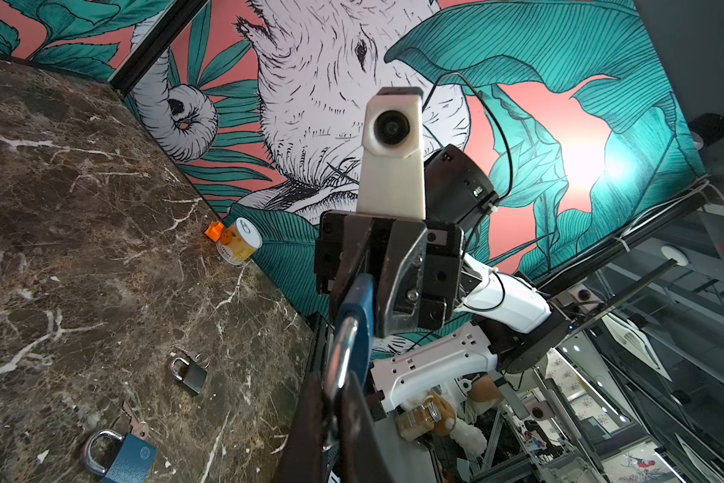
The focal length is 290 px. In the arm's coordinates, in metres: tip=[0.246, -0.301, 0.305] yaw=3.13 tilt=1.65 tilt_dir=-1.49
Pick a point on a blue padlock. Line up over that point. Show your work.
Blue padlock: at (126, 461)
Going straight down, the gripper lands: below the image
Gap right in the image ≈ 0.030 m
Gap up in the image ≈ 0.113 m
Image right, in the arm's axes = (cos(yaw), sin(yaw)) = (cos(3.13), sin(3.13)) = (-1.000, 0.012)
Image up, in the arm's axes = (-sin(yaw), cos(yaw)) = (-0.012, -1.000)
Move = gap right · image right + gap up · image up = 0.030 · (-1.000, 0.012) + 0.113 · (-0.012, -1.000) = (-0.031, -0.113) m
Goal = tip + move = (0.246, -0.301) + (-0.031, -0.113) = (0.215, -0.414) m
Distance to move = √((-0.031)² + (-0.113)²) = 0.117 m
Already lined up (within 0.02 m)? 0.117 ≥ 0.02, so no
